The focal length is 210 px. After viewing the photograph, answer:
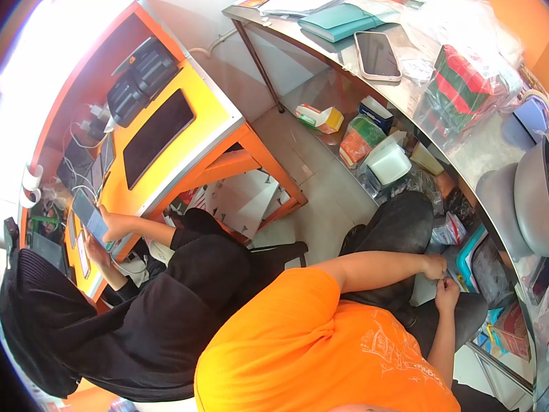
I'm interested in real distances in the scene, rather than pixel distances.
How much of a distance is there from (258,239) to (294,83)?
3.420 feet

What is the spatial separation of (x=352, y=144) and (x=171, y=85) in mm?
811

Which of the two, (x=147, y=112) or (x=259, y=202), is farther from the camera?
(x=259, y=202)

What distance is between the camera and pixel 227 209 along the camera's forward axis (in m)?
0.966

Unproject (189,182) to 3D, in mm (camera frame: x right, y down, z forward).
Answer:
(-192, -54, 443)

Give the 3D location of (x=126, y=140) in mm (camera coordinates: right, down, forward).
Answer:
(-460, -201, 506)

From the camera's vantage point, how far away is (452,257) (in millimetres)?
702

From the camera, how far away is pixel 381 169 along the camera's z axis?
2.793 ft

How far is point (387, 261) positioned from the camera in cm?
42.2

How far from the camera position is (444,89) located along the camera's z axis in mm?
231

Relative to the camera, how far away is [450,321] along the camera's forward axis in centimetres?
34.6

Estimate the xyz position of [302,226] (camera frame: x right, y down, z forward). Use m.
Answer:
(0.158, 0.119, 1.197)

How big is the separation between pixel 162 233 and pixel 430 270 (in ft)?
2.156

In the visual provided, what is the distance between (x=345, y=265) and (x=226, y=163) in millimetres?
346

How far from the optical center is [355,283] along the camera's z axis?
15.78 inches

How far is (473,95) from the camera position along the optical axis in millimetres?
176

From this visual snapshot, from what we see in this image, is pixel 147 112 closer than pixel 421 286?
Yes

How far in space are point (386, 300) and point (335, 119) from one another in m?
0.875

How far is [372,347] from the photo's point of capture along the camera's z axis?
8.59 inches

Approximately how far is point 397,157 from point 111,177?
1.103m
